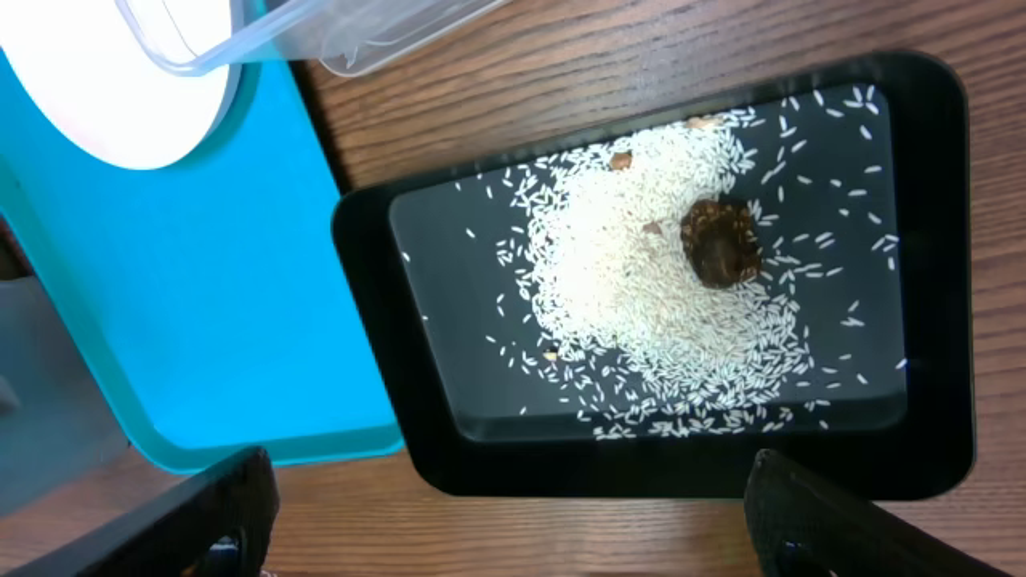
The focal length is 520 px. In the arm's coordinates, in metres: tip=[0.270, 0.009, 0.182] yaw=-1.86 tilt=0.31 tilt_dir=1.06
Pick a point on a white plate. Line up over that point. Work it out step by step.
White plate: at (137, 114)
Where the gripper would land: (621, 231)
Gap right in the image ≈ -0.311 m
Gap up in the image ≈ 0.053 m
Image right, in the arm's axes = (cos(yaw), sin(yaw)) = (cos(-1.86), sin(-1.86)) = (-0.285, -0.958)
Image up, in the arm's axes = (-sin(yaw), cos(yaw)) = (0.958, -0.285)
Move = gap right · image right + gap up · image up = -0.311 · (-0.285, -0.958) + 0.053 · (0.958, -0.285) = (0.139, 0.283) m
Goal = tip + move = (0.270, 0.009) + (0.139, 0.283) = (0.409, 0.292) m
Length of the move = √(0.139² + 0.283²) = 0.315 m
Lined up to begin with (within 0.02 m)? 0.315 ≥ 0.02, so no
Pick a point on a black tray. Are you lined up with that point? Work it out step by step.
Black tray: at (892, 451)
Where the gripper would land: (621, 231)
Gap right in the image ≈ 0.136 m
Gap up in the image ≈ -0.093 m
Image right, in the arm's axes = (cos(yaw), sin(yaw)) = (cos(-1.86), sin(-1.86)) = (-0.285, -0.958)
Image up, in the arm's axes = (-sin(yaw), cos(yaw)) = (0.958, -0.285)
Move = gap right · image right + gap up · image up = 0.136 · (-0.285, -0.958) + (-0.093) · (0.958, -0.285) = (-0.128, -0.104) m
Goal = tip + move = (0.270, 0.009) + (-0.128, -0.104) = (0.142, -0.095) m
Length of the move = √((-0.128)² + (-0.104)²) = 0.165 m
Lined up (within 0.02 m)? 0.165 ≥ 0.02, so no
